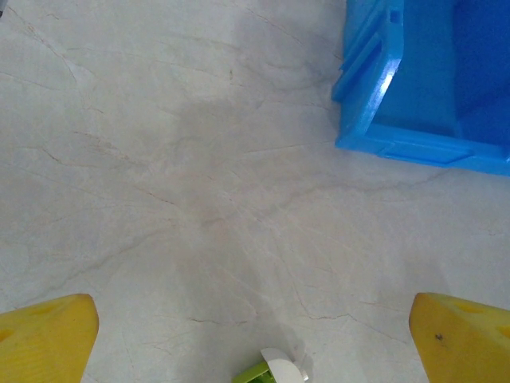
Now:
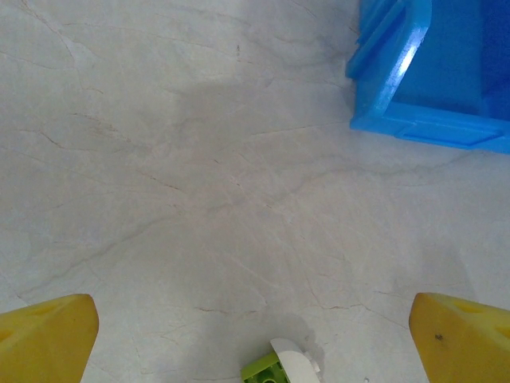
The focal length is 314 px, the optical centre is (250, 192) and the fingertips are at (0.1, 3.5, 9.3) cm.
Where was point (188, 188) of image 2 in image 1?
[183, 203]
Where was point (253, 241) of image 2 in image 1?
[245, 253]
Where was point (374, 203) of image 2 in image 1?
[358, 217]
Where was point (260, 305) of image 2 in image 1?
[251, 315]
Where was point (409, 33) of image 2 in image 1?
[385, 63]
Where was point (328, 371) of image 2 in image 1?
[316, 380]
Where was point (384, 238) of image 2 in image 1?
[369, 251]
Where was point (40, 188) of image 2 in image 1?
[40, 202]
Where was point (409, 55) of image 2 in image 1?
[386, 82]
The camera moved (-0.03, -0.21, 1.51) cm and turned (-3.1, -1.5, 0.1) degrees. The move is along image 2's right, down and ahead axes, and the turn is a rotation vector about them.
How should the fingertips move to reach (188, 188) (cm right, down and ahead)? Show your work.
Match in image 1: (183, 203)
Lens distortion: small
Without the rotation = (183, 203) rotated by (3.1, 1.5, -0.1) degrees = (192, 186)
Parallax in x = 192 - 188 = 4 px, too small to triangulate
Depth by eye ≈ 26.6 cm
Right of the camera = (x - centre x) × depth / focal length = (188 - 250) × 26.6 / 314 = -5.3 cm
Down from the camera = (y - centre y) × depth / focal length = (188 - 192) × 26.6 / 314 = -0.3 cm
From the fingertips = (right, down, depth) - fingertips = (-5.3, -0.3, 26.6) - (0.1, 3.5, 9.3) = (-5.4, -3.8, 17.3) cm
Would closing now pinch that exact spot? no
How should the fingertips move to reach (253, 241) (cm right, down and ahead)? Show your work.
Match in image 1: (245, 253)
Lens distortion: small
Without the rotation = (245, 253) rotated by (3.1, 1.5, -0.1) degrees = (253, 236)
Parallax in y = 236 - 241 = -5 px, too small to triangulate
Depth by eye ≈ 26.5 cm
Right of the camera = (x - centre x) × depth / focal length = (253 - 250) × 26.5 / 314 = 0.3 cm
Down from the camera = (y - centre y) × depth / focal length = (241 - 192) × 26.5 / 314 = 4.1 cm
From the fingertips = (right, down, depth) - fingertips = (0.3, 4.1, 26.5) - (0.1, 3.5, 9.3) = (0.2, 0.6, 17.2) cm
Would closing now pinch that exact spot? no
